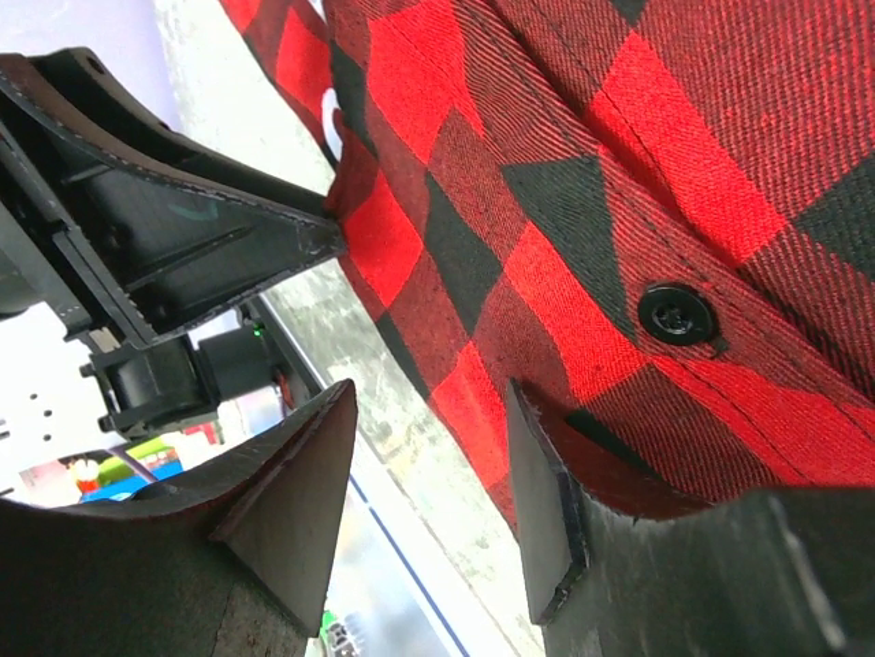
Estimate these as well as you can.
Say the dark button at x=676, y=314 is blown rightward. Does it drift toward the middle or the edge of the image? the edge
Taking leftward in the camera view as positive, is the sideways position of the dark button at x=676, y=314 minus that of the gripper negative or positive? negative
